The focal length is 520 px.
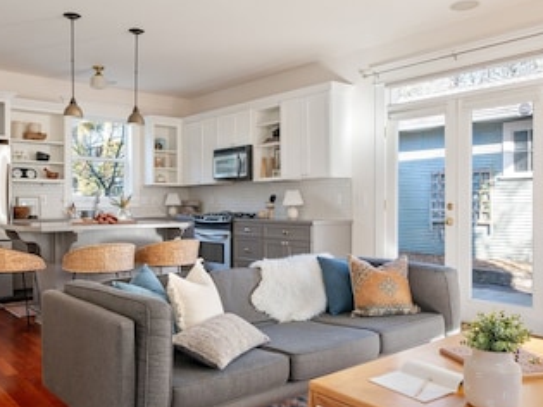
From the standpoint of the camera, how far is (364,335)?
292 centimetres

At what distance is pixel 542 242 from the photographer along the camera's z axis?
14.0ft

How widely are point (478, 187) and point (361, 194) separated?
1267 mm

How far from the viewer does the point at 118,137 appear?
293 inches

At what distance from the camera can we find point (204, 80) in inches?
273

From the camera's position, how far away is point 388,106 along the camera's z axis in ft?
17.6

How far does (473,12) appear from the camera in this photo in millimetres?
4558

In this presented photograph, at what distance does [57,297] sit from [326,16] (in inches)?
132

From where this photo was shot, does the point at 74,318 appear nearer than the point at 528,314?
Yes

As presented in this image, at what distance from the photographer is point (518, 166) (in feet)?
14.5

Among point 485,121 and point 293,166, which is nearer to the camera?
point 485,121

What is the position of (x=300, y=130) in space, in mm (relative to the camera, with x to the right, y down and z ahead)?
(325, -824, 5910)

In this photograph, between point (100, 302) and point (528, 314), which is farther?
point (528, 314)

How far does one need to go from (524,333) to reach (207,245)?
5.44 m

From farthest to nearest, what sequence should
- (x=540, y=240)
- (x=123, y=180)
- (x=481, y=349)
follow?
(x=123, y=180)
(x=540, y=240)
(x=481, y=349)

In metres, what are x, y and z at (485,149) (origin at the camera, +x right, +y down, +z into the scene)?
(1.86, -0.47, 4.63)

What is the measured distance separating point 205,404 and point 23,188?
17.1ft

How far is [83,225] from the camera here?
4587 mm

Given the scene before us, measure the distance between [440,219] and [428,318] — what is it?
5.95ft

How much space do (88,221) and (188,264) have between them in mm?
1092

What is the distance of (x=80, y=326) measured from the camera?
232cm

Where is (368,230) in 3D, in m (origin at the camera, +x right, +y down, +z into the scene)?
(1.01, 0.28, 5.54)

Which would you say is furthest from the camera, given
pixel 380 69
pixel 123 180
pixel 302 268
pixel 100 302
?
pixel 123 180
